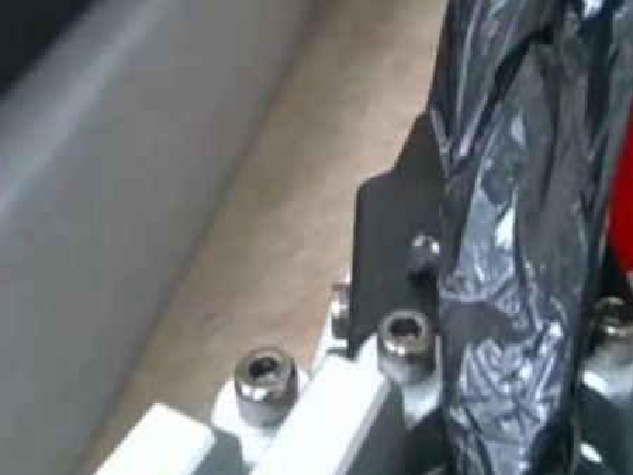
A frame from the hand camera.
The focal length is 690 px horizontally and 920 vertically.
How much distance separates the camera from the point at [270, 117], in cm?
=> 59.0
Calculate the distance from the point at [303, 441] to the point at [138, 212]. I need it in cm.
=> 42.8
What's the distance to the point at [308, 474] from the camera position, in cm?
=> 7.5
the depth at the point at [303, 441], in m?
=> 0.079
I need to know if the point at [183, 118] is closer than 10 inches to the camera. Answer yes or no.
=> no
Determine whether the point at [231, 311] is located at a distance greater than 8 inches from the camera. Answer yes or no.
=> yes
